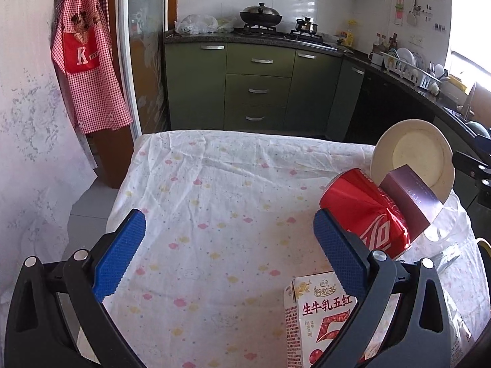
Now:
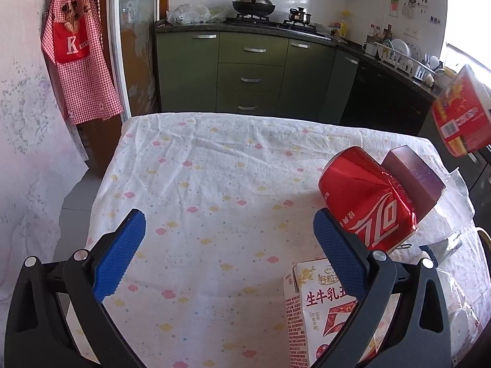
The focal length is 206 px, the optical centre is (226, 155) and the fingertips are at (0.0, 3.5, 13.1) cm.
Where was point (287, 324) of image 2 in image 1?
[285, 330]
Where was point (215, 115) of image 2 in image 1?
[224, 134]
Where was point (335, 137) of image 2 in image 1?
[338, 155]
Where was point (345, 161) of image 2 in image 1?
[345, 183]
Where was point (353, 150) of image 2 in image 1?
[353, 172]
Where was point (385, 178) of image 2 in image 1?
[381, 199]
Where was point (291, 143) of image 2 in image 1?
[295, 162]
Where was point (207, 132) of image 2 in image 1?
[216, 152]
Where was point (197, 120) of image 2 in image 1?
[207, 140]
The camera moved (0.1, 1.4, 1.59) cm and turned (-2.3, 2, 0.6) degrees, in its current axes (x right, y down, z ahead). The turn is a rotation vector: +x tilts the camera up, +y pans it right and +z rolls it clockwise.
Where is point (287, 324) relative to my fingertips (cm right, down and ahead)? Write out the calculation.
Same point in image 1: (285, 330)
Lens distortion: too large to triangulate
Depth by eye ≈ 11.1 cm
Right of the camera ≈ 4.6 cm
Down from the camera ≈ 12.8 cm
From the fingertips = (right, down, depth) − fingertips = (4.6, 12.8, 11.1) − (0.0, 3.5, 13.1) = (4.6, 9.3, -2.0) cm
Would the fingertips close on that exact spot? no
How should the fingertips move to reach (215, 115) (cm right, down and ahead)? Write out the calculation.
Same point in image 1: (224, 134)
Lens distortion: small
With the camera's turn undone = (224, 134) rotated by (2.3, -2, -0.6) degrees = (217, 126)
Parallax in y = 126 − 115 = 11 px
Pixels from centre = 126 − 155 = -29 px
Depth = (focal length × move down − pixels from centre × move ahead) / parallax = (206 × 1.4 − (-29) × 1.59) / 11 = (288.4 − (-46.11)) / 11 = 334.51 / 11 = 30.4 cm
Right of the camera = (x − centre x) × depth / focal length = (215 − 226) × 30.4 / 206 = -1.6 cm
Down from the camera = (y − centre y) × depth / focal length = (115 − 155) × 30.4 / 206 = -5.9 cm
From the fingertips = (right, down, depth) − fingertips = (-1.6, -5.9, 30.4) − (0.0, 3.5, 13.1) = (-1.6, -9.4, 17.3) cm
Would the fingertips close on that exact spot? no
